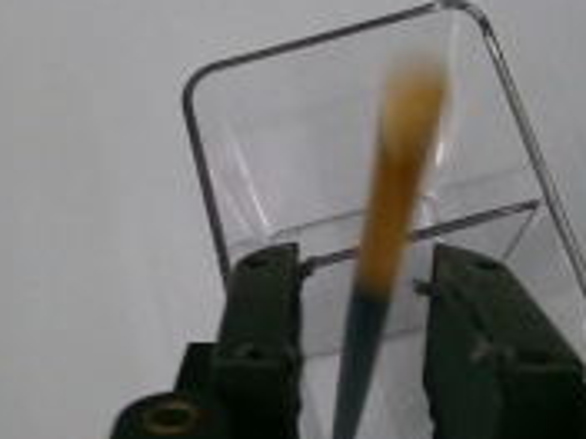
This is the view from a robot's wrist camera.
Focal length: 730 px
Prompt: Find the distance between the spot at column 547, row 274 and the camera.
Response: 22.5 centimeters

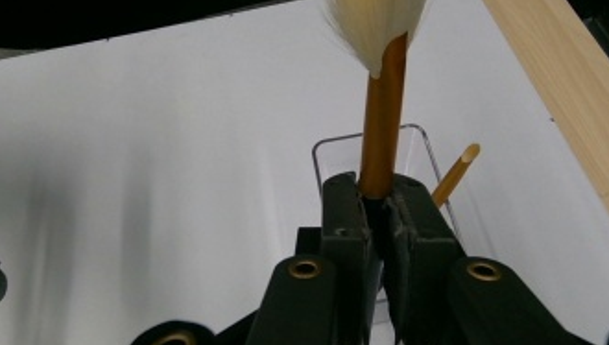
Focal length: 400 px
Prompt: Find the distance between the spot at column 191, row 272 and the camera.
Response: 29.8 centimeters

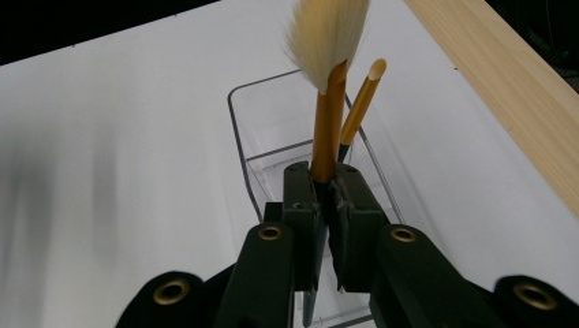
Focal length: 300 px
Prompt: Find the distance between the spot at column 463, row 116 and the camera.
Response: 26.1 centimeters

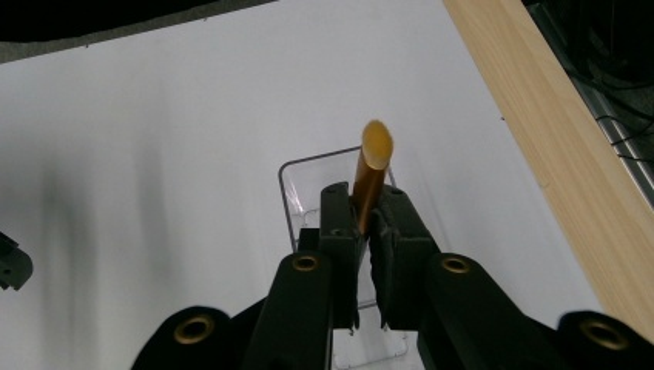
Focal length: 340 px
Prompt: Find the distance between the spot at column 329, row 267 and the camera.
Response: 7.1 centimeters

